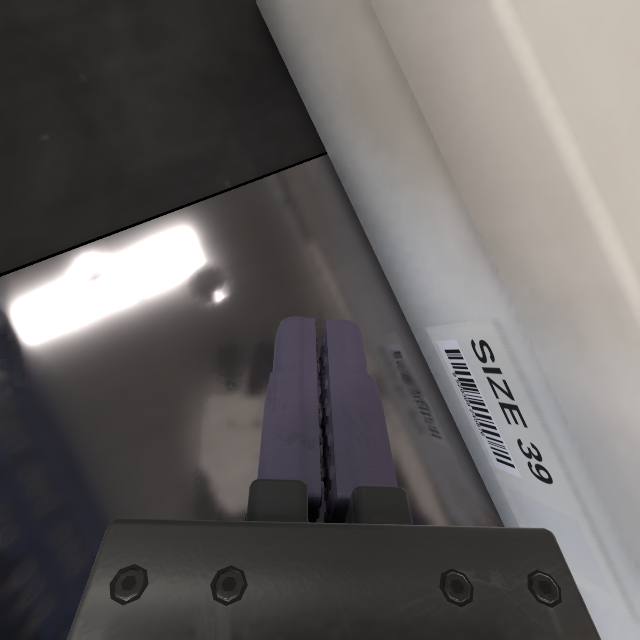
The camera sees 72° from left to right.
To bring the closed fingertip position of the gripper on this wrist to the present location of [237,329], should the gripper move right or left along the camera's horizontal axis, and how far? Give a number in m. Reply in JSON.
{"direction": "left", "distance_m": 0.035}

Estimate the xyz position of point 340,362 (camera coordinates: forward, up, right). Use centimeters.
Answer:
(11.1, -1.1, 0.5)

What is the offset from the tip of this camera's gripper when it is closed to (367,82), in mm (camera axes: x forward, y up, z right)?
(17, 86, 17)

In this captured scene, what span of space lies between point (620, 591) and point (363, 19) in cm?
19.9

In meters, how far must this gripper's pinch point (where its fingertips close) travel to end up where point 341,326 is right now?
0.012

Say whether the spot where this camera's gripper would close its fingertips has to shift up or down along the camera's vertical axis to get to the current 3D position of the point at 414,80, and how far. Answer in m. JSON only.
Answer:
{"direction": "up", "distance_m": 0.070}

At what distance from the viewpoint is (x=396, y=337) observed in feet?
0.668

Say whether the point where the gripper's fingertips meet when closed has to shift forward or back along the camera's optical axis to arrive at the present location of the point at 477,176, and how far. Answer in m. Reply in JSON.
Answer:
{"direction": "back", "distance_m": 0.018}

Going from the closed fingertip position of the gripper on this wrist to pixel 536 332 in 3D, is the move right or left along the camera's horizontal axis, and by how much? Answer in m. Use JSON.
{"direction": "right", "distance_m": 0.059}

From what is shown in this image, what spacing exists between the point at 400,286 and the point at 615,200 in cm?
10.9

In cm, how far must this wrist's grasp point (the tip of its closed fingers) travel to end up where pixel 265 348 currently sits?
6.6

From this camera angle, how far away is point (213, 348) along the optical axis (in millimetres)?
187

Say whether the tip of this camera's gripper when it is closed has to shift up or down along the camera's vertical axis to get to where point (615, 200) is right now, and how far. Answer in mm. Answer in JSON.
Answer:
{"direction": "up", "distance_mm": 30}

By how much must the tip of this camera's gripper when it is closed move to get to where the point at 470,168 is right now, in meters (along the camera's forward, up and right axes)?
(-0.017, 0.045, 0.040)

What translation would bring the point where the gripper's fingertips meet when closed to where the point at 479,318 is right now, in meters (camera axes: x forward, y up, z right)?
(0.018, 0.006, 0.055)

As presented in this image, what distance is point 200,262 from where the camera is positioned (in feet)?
0.619

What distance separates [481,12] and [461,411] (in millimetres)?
150

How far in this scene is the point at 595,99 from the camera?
0.295 feet

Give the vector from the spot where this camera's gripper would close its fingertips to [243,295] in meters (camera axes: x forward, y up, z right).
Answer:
(0.061, 0.016, -0.033)

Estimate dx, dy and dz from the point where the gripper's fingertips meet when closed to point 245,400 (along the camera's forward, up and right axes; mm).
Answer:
(57, -29, -31)
